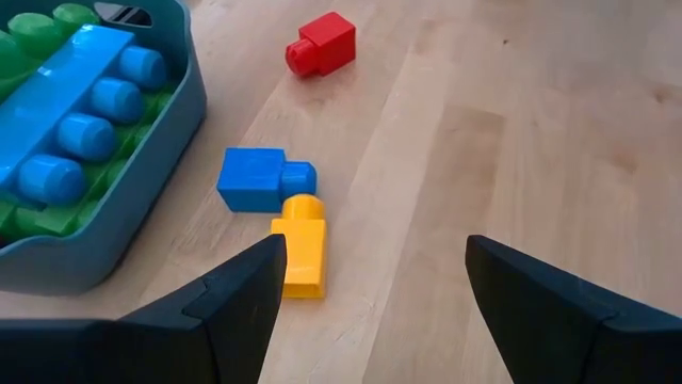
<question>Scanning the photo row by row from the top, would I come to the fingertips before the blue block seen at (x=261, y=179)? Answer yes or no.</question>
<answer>No</answer>
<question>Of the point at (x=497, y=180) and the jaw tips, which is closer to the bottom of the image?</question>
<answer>The jaw tips</answer>
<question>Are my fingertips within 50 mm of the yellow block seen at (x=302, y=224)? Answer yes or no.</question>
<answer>No</answer>
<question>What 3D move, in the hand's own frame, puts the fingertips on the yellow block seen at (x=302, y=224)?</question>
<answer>34 mm to the left, 27 mm down, 82 mm forward</answer>
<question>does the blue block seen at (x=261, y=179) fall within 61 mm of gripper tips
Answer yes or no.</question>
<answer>No</answer>
